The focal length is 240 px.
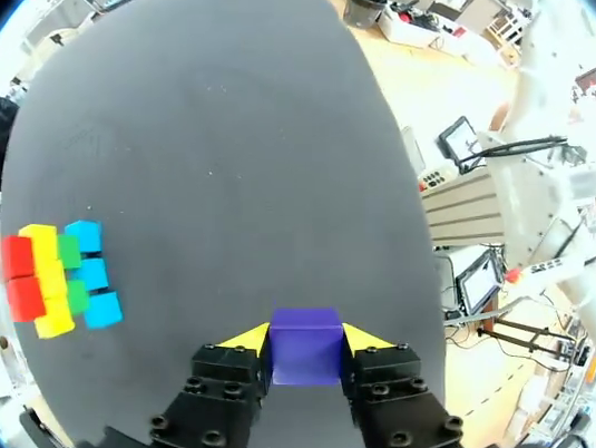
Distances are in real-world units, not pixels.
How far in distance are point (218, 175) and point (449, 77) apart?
186.0cm

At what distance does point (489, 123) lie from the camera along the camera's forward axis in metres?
1.18

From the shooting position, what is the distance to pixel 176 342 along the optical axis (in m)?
0.18

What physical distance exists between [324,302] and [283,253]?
0.06 meters

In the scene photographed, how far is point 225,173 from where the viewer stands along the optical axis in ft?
0.66

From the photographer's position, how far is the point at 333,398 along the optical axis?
0.19 metres

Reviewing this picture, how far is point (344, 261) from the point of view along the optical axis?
0.670 ft

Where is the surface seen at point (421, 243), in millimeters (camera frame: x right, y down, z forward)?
(125, 19, 215)

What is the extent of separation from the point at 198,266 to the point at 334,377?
14.7cm

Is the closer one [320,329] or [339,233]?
[320,329]

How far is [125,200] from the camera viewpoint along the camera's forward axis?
187 mm

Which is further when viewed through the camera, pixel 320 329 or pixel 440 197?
pixel 440 197

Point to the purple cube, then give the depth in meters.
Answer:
[308,354], 0.094 meters

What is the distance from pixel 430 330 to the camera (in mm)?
207

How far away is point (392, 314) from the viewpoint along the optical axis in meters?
0.20

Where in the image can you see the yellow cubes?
(46, 281)

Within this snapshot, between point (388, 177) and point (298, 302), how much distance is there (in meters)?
0.15

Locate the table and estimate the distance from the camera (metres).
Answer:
[216, 134], 0.203 metres

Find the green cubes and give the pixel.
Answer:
[77, 299]

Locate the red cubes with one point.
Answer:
(19, 283)

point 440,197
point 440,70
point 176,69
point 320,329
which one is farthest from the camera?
point 440,70

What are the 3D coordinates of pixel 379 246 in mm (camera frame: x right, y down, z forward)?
(76, 21, 209)
